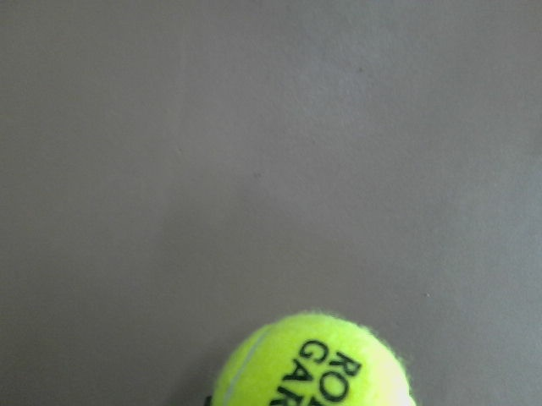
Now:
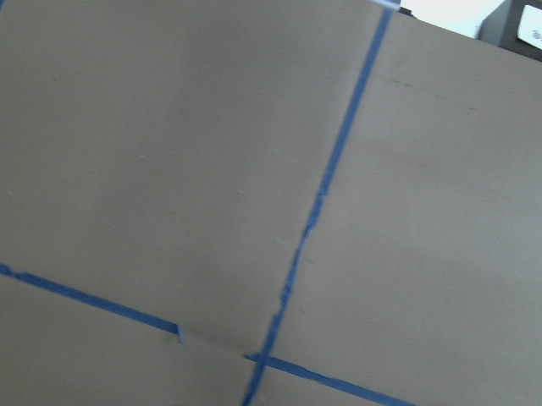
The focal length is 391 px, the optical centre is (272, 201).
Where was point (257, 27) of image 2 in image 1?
out of view
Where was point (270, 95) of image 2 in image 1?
out of view
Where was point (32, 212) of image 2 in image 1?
out of view
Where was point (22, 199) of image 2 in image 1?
out of view
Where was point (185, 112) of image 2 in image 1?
out of view
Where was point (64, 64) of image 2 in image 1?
out of view
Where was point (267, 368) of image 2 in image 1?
out of view
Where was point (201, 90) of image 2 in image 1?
out of view
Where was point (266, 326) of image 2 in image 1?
out of view
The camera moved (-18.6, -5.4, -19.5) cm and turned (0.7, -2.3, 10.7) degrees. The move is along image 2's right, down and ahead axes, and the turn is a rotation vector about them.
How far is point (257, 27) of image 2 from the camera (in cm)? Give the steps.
Same point in image 1: out of view, so can't triangulate
Depth ≈ 42.7 cm
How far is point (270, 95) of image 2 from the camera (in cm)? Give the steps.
Same point in image 1: out of view, so can't triangulate
Depth ≈ 41.9 cm
